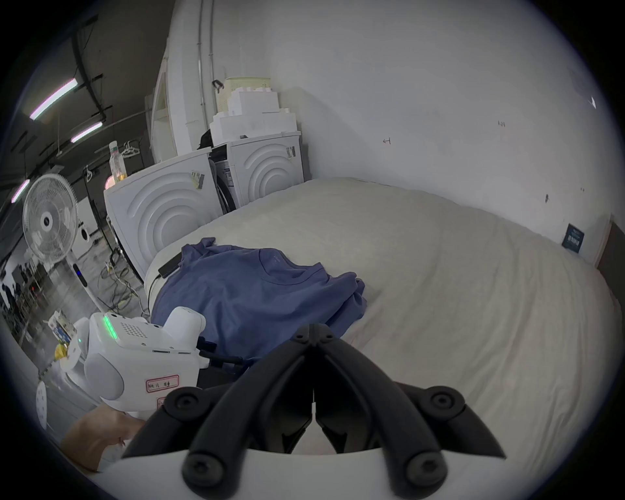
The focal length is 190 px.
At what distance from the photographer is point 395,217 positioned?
0.587m

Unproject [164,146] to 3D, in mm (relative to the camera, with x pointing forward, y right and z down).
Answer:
(2878, -3390, -2368)

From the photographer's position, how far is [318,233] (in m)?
0.542

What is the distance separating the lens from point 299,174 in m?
1.271

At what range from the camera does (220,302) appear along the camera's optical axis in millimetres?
354

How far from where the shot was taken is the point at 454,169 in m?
0.709

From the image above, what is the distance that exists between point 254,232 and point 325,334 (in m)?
0.563

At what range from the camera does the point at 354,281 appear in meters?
0.315

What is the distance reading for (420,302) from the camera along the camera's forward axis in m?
0.297

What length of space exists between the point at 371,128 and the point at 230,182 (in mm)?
883

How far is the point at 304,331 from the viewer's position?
0.098 metres

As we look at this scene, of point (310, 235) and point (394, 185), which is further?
point (394, 185)

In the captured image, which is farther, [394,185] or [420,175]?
[394,185]

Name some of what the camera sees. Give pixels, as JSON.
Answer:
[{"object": "standing fan", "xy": [49, 220]}]

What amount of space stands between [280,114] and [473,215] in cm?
126.0

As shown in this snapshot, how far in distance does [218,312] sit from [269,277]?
0.137 metres

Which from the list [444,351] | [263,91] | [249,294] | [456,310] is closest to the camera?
[444,351]

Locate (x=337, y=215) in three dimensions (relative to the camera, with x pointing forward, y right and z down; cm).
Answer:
(64.0, 8.7, -12.4)
